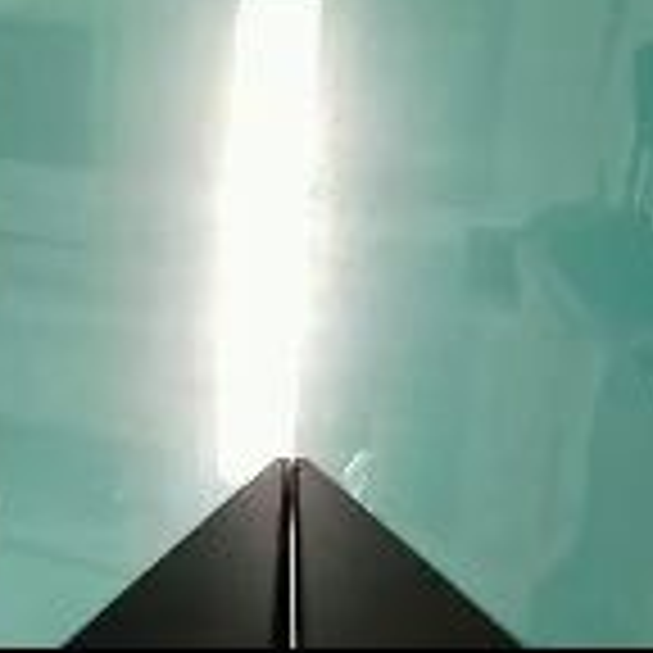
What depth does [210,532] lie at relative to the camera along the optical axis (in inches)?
5.28

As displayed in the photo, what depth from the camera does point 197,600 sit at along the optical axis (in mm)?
114

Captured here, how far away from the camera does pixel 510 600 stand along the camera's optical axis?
312 mm

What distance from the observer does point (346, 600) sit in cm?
11.5

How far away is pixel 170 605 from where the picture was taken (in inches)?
4.43

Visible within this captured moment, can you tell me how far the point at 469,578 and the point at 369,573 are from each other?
0.659 ft

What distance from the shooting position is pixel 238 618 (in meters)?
0.11

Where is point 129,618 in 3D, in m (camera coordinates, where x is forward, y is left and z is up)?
(0.109, 0.021, -0.031)

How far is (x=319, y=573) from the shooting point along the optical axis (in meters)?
0.13

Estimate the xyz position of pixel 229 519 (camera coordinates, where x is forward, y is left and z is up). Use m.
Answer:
(0.139, 0.013, -0.026)

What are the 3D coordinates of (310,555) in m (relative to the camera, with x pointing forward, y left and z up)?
(0.132, 0.002, -0.029)

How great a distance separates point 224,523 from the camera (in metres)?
0.14

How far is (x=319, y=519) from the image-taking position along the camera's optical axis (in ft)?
0.46
